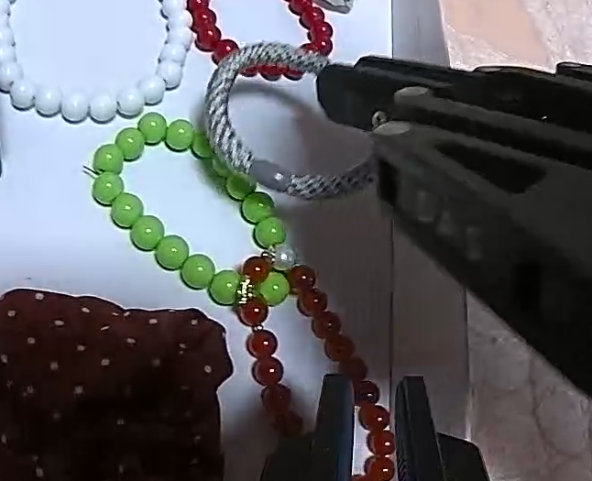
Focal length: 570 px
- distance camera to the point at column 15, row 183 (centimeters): 15.5
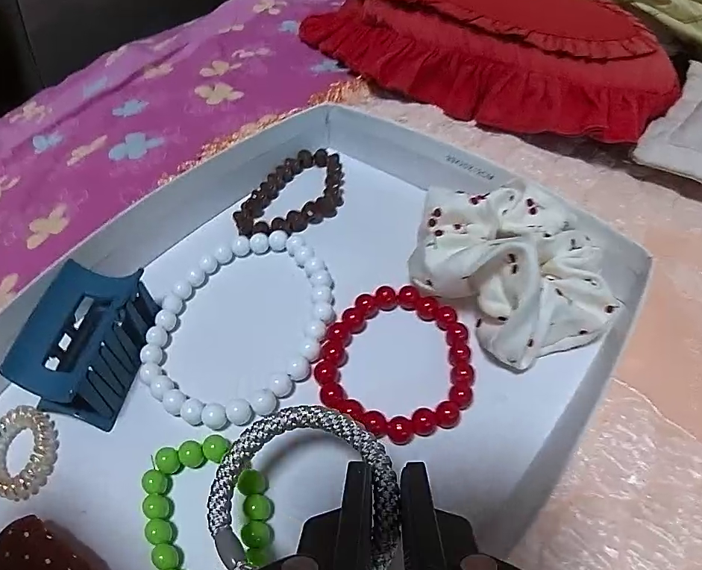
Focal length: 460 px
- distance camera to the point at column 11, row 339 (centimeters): 17.3
